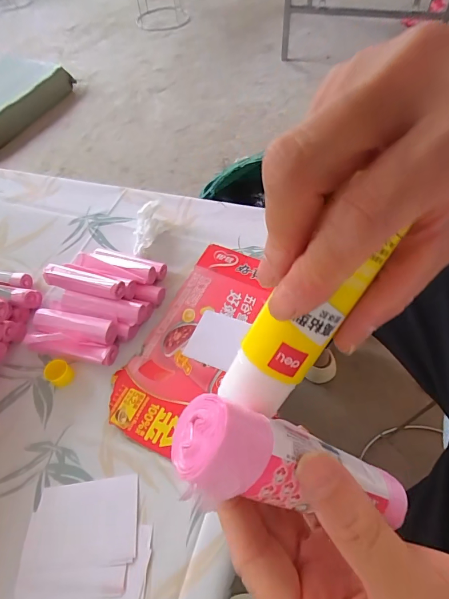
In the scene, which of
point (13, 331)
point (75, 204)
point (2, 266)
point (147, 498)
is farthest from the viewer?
point (75, 204)

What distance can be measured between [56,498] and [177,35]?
2443 mm

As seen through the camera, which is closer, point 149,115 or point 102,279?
point 102,279

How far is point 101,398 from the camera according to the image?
18.83 inches

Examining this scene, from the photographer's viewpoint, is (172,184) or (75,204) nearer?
(75,204)

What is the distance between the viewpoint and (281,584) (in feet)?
0.46

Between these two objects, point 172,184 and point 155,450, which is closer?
point 155,450

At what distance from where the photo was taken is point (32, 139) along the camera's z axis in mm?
1558

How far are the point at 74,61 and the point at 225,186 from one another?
6.003 feet

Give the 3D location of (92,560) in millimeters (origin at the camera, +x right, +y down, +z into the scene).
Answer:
(-135, 268, 376)

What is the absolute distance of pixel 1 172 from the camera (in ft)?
2.49

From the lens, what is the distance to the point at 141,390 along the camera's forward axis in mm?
476

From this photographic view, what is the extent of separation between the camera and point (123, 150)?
1518 millimetres

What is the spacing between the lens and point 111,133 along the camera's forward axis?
5.314 ft

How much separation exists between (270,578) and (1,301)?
48.2 cm

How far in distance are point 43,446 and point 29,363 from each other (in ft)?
0.40

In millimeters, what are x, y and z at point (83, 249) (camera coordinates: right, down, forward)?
(-244, -87, 635)

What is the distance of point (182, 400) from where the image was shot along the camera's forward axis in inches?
18.37

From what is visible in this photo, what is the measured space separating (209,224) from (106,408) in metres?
0.35

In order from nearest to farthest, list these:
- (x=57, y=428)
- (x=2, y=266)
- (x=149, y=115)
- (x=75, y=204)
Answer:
1. (x=57, y=428)
2. (x=2, y=266)
3. (x=75, y=204)
4. (x=149, y=115)

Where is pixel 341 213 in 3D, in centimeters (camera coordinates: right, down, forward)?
(3.3, -2.4, 10.4)

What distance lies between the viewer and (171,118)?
163.7 cm

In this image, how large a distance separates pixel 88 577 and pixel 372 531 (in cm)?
36.8
